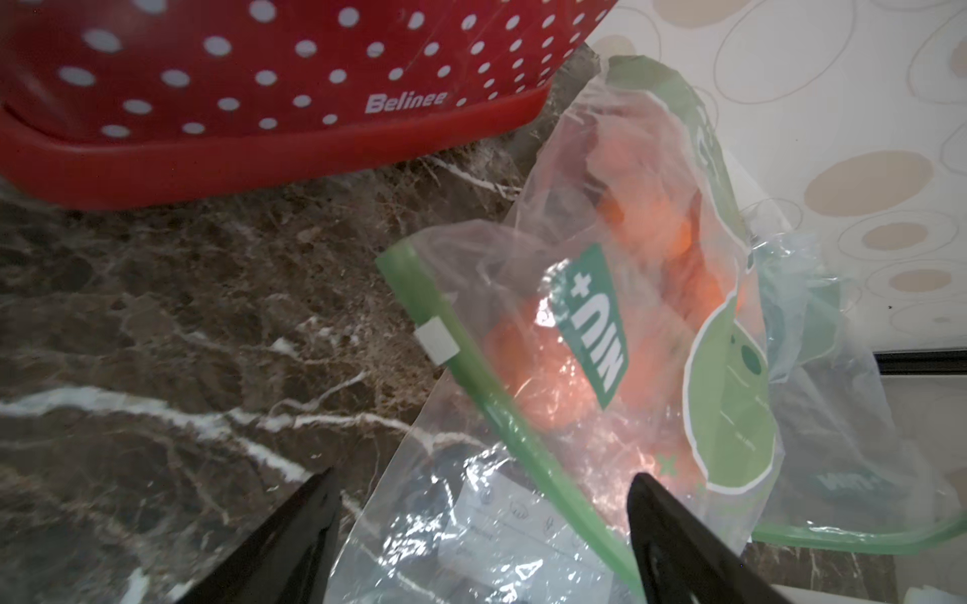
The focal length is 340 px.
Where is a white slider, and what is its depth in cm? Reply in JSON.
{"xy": [437, 340], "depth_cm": 11.1}
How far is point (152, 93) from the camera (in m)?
0.10
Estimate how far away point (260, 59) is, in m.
0.10
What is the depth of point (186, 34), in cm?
8.9
